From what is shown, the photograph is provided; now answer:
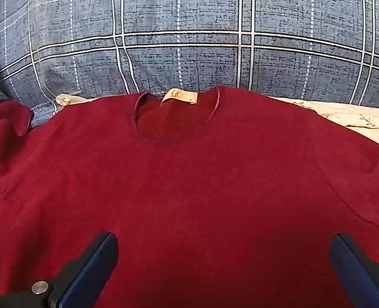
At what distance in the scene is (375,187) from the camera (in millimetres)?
161

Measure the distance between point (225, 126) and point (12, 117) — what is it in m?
0.325

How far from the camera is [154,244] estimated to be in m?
0.168

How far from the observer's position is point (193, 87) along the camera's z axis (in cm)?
30.6

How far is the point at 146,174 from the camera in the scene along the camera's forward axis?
21.5cm

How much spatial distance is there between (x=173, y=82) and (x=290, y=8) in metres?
0.168

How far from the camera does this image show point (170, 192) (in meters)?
0.199

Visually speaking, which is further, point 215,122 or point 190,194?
point 215,122

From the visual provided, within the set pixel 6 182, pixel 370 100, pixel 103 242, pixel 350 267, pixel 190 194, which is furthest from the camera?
pixel 370 100

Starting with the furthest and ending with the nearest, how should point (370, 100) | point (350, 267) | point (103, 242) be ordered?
point (370, 100) > point (103, 242) > point (350, 267)

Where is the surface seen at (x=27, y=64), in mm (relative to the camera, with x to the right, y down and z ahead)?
(-249, -134, 308)

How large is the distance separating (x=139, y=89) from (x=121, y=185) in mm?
155

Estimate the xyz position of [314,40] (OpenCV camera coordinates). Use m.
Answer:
(0.141, -0.134, 0.246)

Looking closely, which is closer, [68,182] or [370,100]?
[68,182]

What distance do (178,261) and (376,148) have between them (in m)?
0.210

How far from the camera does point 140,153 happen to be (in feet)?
0.769

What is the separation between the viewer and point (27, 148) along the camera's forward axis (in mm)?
270

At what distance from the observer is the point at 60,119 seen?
0.296 meters

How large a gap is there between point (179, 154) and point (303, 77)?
0.588 feet

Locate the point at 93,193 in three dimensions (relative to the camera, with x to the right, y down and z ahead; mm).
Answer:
(-84, 34, 207)

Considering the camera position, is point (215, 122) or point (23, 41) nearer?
point (215, 122)

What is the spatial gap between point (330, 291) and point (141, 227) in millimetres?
139

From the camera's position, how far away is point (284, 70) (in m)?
0.273
